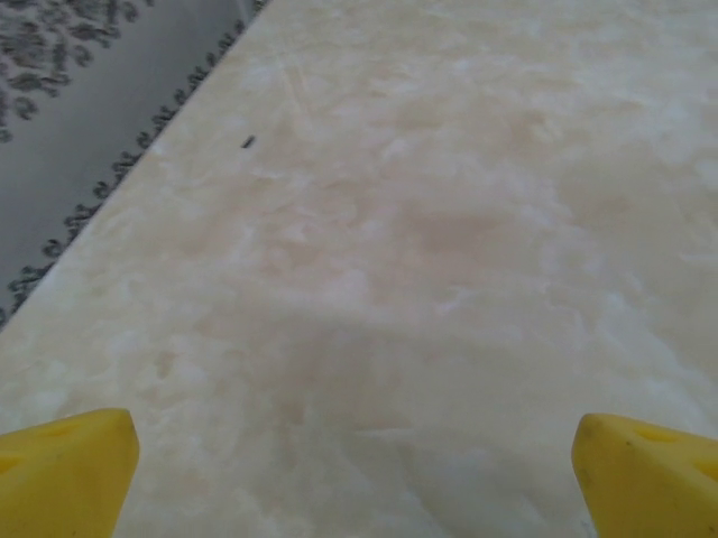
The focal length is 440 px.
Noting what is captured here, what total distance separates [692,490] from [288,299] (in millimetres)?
171

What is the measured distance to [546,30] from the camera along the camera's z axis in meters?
0.289

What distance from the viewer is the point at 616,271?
185mm

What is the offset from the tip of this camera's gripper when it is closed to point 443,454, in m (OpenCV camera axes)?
(0.033, 0.032, 0.068)

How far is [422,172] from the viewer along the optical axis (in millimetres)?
241

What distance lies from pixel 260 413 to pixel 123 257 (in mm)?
135

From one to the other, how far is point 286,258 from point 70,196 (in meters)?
0.207

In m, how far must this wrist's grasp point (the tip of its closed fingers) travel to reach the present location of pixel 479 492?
0.084

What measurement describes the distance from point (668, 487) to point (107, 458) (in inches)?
3.85

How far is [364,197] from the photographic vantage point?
240 millimetres

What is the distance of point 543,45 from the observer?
0.922 feet

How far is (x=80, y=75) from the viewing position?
12.70 inches

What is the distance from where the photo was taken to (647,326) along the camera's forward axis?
0.170 meters

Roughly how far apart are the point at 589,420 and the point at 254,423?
0.134 meters

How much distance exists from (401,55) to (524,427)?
257mm

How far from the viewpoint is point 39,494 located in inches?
2.64

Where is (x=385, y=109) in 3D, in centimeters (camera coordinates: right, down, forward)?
(2.1, -10.3, 27.8)

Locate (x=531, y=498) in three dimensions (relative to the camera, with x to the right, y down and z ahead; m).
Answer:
(0.061, 0.076, 0.148)

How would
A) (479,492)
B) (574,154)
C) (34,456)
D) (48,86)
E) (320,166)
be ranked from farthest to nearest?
(48,86) > (320,166) > (574,154) > (479,492) > (34,456)

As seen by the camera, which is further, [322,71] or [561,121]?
[322,71]

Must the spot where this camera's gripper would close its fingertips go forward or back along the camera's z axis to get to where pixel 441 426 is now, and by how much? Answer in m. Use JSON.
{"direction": "forward", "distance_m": 0.073}

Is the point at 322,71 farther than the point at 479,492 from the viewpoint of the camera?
Yes

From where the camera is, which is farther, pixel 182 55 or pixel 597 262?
pixel 182 55

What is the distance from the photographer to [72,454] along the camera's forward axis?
0.074m

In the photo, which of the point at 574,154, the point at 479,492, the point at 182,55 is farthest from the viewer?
the point at 182,55

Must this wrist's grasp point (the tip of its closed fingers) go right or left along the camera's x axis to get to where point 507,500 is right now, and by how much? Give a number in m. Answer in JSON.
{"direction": "right", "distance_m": 0.052}

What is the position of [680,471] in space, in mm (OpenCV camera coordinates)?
(50, 30, 66)
